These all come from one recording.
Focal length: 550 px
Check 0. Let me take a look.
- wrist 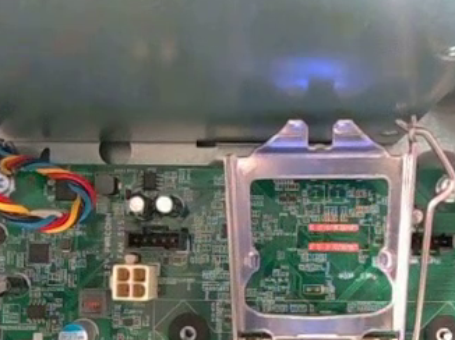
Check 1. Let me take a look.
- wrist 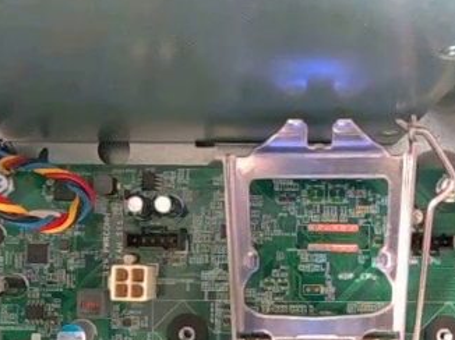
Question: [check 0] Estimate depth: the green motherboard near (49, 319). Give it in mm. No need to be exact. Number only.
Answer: 164

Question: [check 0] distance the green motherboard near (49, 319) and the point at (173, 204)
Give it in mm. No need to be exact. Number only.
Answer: 51

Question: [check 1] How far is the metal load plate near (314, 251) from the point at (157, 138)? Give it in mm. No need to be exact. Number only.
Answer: 58

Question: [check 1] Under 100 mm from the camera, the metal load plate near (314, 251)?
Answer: No

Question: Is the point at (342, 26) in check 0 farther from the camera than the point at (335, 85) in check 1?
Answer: No

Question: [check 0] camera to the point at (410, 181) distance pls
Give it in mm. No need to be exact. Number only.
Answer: 137

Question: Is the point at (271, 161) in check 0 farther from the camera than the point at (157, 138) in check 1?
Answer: No

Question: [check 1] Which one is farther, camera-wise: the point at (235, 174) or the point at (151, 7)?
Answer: point at (235, 174)

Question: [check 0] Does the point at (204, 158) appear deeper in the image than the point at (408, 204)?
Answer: Yes

